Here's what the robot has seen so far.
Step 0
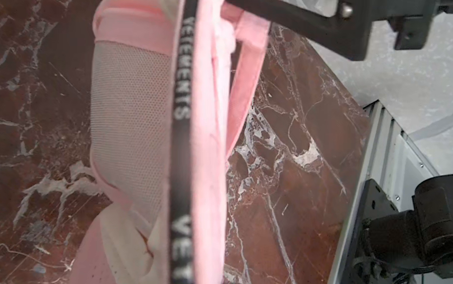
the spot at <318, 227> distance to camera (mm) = 422
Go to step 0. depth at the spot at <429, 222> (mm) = 376
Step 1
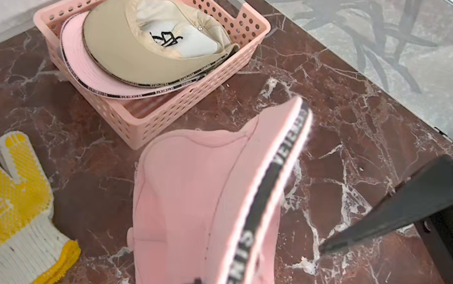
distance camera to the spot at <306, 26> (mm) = 772
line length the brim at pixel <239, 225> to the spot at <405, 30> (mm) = 710
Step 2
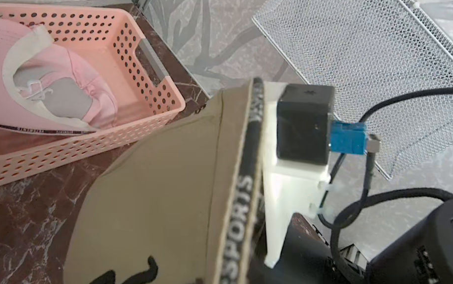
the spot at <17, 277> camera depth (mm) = 361
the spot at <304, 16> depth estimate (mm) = 631
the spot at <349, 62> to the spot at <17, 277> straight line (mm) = 591
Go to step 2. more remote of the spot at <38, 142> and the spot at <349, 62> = spot at <349, 62>
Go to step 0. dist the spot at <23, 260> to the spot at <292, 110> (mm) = 369
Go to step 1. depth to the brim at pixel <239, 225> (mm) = 79
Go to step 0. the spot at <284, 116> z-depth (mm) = 469
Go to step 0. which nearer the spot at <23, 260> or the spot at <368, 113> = spot at <23, 260>
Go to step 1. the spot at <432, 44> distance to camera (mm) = 646
